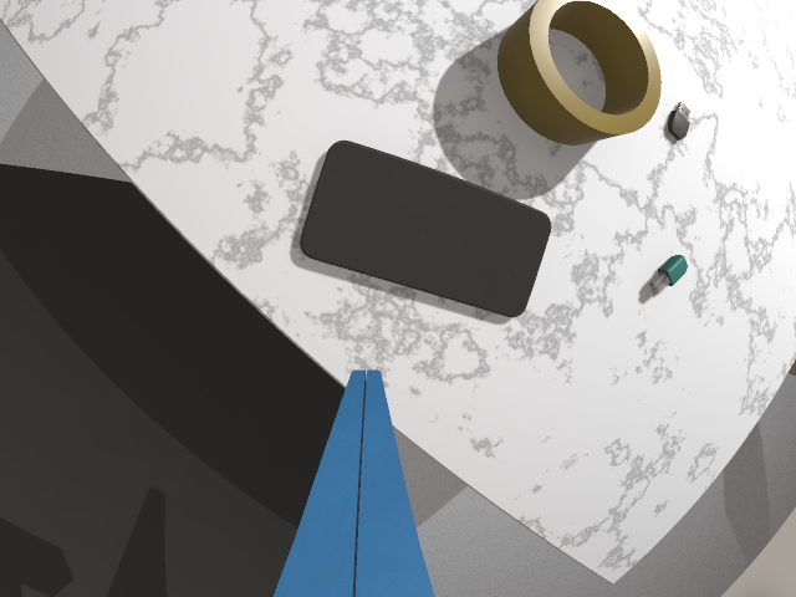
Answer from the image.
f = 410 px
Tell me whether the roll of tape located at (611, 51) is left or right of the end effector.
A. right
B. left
A. right
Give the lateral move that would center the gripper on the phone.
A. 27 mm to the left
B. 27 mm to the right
B. 27 mm to the right
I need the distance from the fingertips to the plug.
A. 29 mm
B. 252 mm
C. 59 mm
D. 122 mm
B. 252 mm
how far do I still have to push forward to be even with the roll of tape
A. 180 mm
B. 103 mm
A. 180 mm
